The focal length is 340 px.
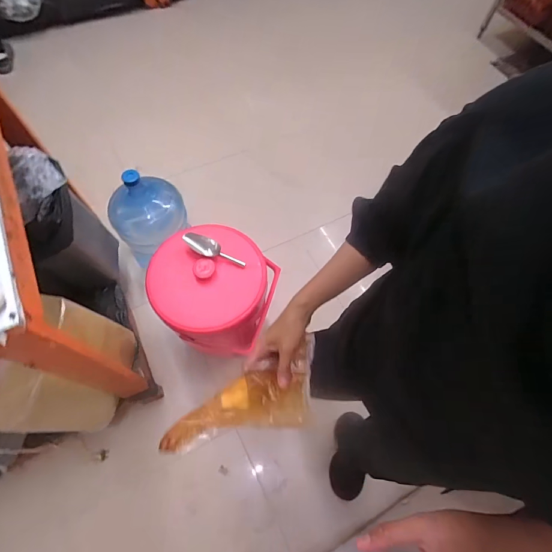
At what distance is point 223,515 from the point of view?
1045 millimetres

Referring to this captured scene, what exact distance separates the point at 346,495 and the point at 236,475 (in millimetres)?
360

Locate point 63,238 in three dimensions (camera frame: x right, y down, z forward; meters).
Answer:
(-0.613, -0.108, 0.982)

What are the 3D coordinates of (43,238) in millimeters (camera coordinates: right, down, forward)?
(-643, -104, 942)

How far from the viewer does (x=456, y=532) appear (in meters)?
0.27

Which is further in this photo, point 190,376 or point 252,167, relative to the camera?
point 252,167

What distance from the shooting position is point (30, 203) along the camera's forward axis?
0.87 metres

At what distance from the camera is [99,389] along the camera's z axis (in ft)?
2.91

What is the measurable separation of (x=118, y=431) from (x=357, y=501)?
809 millimetres

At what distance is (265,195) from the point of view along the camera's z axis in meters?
2.37

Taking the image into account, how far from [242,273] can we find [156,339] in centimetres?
53.7

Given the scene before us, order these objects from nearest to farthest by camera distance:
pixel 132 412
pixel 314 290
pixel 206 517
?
1. pixel 314 290
2. pixel 206 517
3. pixel 132 412

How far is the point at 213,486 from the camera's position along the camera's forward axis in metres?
1.09

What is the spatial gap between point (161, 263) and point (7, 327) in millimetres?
427

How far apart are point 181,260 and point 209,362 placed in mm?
555

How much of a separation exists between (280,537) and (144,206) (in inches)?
44.67

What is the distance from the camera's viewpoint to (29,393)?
2.540 ft

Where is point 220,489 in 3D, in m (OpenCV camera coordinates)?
(-0.177, 0.681, 1.088)

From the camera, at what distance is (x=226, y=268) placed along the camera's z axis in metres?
0.94

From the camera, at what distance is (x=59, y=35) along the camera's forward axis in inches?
77.54

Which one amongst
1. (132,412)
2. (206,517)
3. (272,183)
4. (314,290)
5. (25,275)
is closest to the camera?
(314,290)

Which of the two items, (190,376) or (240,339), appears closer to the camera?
(240,339)

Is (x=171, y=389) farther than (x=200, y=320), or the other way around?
(x=171, y=389)
